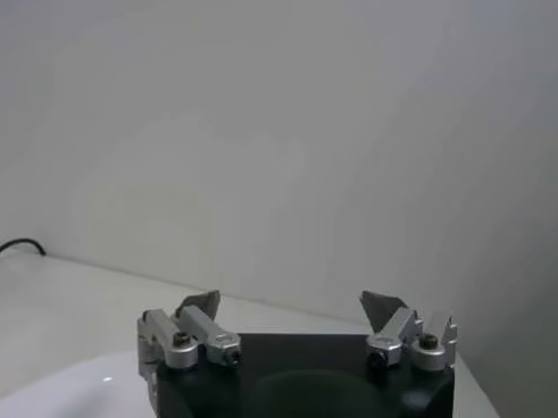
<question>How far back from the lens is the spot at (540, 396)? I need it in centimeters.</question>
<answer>about 54.7cm</answer>
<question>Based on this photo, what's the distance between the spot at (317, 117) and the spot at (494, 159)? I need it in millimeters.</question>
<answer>about 240mm</answer>
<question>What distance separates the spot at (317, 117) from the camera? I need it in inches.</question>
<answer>about 19.8in</answer>
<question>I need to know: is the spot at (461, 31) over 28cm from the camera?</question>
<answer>yep</answer>
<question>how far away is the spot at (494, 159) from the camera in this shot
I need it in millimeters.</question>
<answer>about 490mm</answer>
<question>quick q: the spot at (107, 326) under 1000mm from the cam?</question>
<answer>yep</answer>
